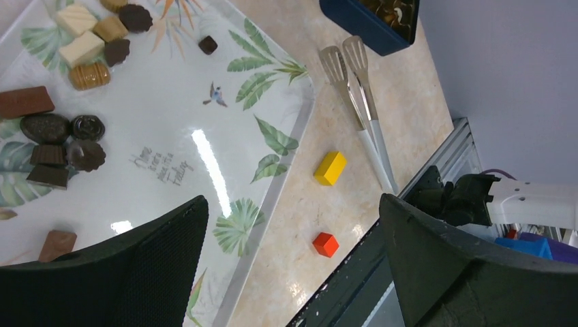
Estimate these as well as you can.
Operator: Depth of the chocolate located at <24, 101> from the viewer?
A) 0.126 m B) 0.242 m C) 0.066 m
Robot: B
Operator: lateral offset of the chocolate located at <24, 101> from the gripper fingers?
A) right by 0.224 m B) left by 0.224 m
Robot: B
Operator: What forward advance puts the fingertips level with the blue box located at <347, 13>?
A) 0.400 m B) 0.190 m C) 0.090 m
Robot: A
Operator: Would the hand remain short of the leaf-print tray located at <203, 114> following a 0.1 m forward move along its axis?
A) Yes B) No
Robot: A
